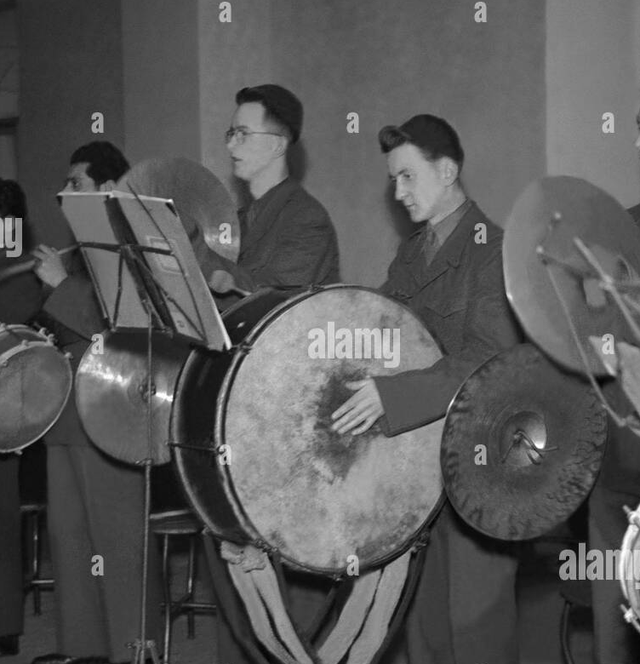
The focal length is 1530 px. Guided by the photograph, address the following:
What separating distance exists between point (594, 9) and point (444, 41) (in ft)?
2.05

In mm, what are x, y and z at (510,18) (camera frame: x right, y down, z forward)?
(683, -1125, 5536)

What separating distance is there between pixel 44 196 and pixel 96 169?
2782 millimetres

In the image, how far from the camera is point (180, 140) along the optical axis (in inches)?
260

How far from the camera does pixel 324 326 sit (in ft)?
11.1

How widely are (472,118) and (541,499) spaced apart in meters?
2.73

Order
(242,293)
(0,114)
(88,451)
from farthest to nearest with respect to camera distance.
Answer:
(0,114) > (88,451) > (242,293)

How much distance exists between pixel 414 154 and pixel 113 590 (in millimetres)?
1844

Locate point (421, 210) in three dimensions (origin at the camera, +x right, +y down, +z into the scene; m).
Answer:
(0.25, -0.30, 3.83)

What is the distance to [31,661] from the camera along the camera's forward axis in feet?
16.8

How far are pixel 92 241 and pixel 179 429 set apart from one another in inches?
18.1

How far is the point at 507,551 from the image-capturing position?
12.3 ft

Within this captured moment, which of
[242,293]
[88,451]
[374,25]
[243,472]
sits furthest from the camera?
[374,25]

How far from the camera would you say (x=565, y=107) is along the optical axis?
542 centimetres

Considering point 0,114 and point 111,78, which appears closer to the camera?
point 111,78

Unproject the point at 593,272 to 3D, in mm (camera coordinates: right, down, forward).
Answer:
(445, -96, 2488)

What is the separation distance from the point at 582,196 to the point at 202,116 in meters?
4.13

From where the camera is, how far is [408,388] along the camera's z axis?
3.41m

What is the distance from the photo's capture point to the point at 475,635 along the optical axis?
12.2 feet

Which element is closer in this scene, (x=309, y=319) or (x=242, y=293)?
(x=309, y=319)

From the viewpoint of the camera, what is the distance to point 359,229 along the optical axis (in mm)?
6290

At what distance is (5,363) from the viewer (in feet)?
16.0

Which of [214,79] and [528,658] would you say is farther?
[214,79]
